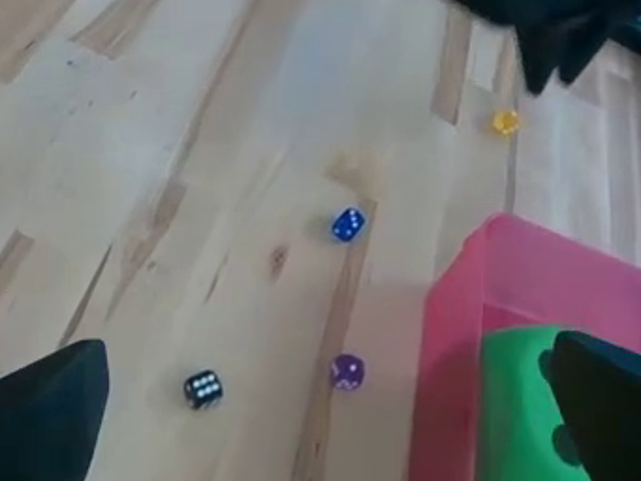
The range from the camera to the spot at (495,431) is 0.25 m.
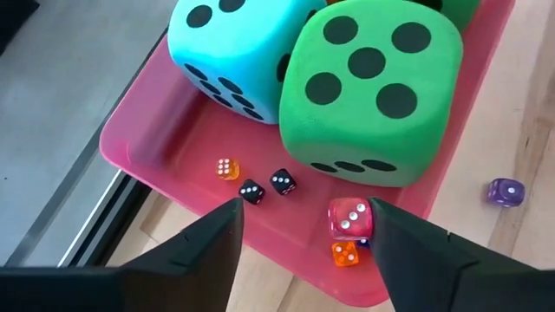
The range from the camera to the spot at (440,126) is 0.12 m.
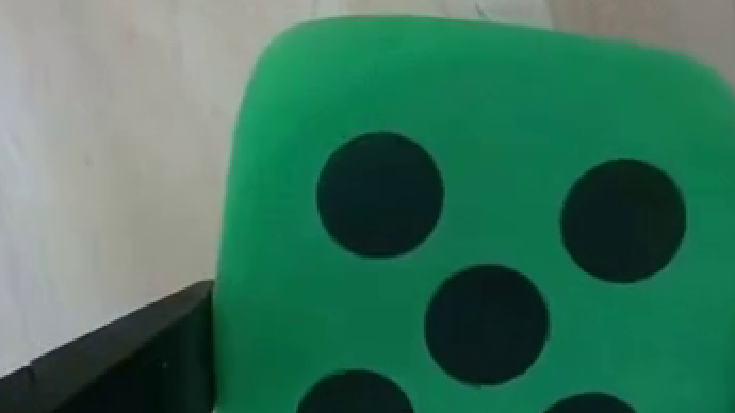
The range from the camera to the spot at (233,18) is 0.17 m.
